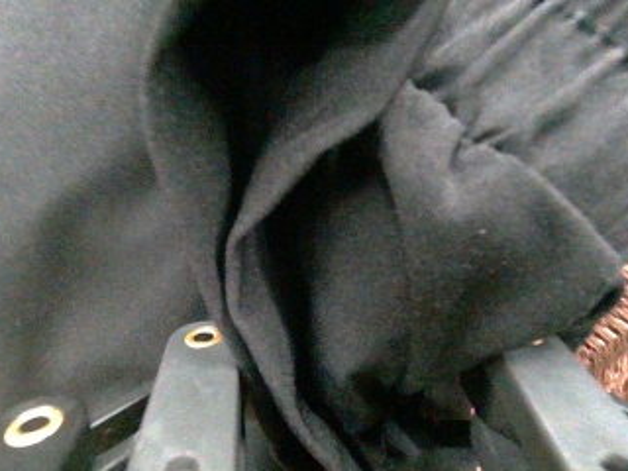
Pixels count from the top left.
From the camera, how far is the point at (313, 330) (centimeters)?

8

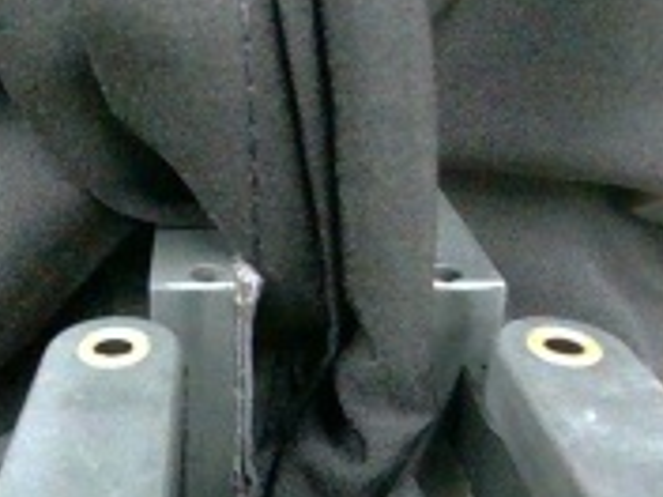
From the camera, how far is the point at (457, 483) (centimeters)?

8

